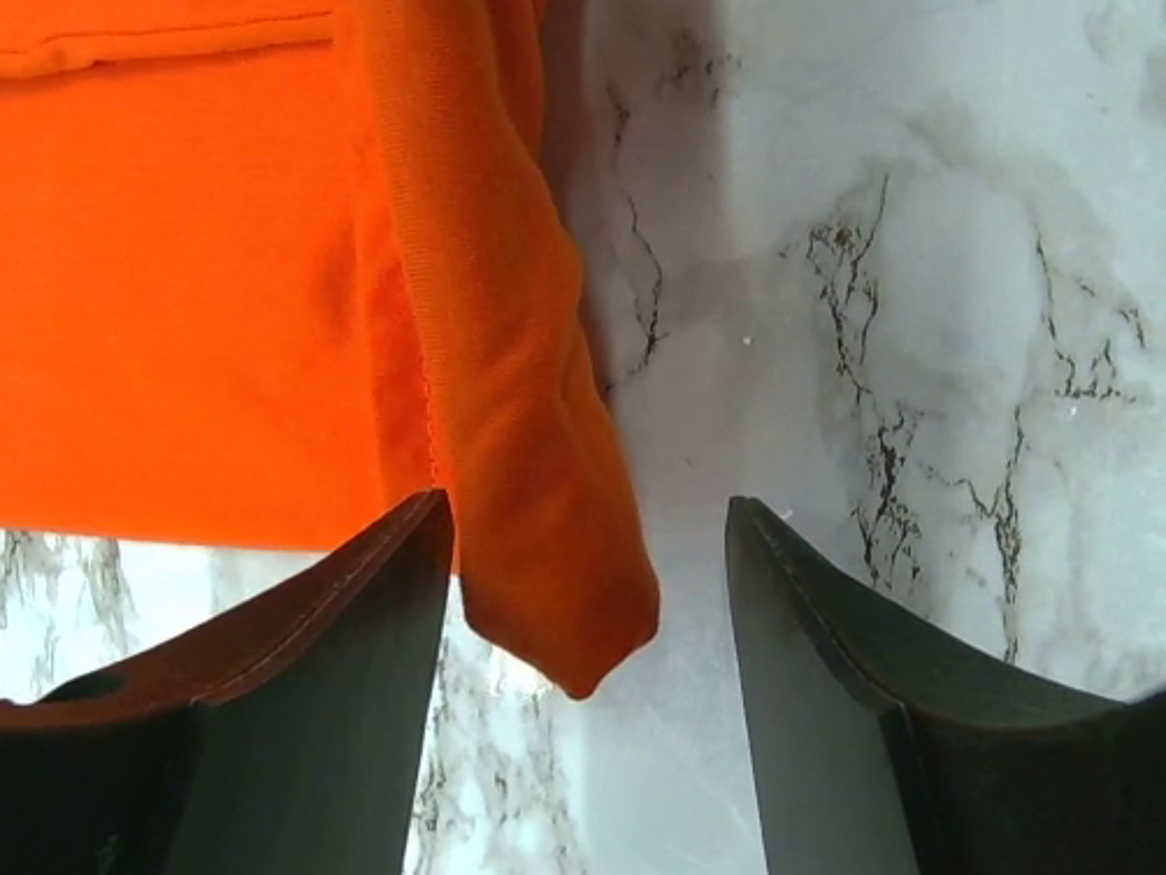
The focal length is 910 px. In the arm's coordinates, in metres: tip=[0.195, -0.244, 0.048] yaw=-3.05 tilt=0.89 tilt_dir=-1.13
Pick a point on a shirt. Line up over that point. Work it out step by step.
Shirt: at (498, 416)
Going straight down, the gripper lands at: (580, 517)
Offset right in the image: about -0.003 m
Offset up in the image: about 0.018 m
Image right, in the arm's axes = (cos(yaw), sin(yaw)) = (cos(-3.05), sin(-3.05)) = (-0.996, -0.091)
Image up, in the arm's axes = (-sin(yaw), cos(yaw)) = (0.091, -0.996)
Move = offset right * image right + offset up * image up = -0.003 * (-0.996, -0.091) + 0.018 * (0.091, -0.996) = (0.005, -0.018) m
New position = tip + move = (0.195, -0.244) + (0.005, -0.018) = (0.200, -0.262) m
Length of the move = sqrt(0.005^2 + (-0.018)^2) = 0.019 m
Lined up already (within 0.02 m)? 0.019 < 0.02, so yes
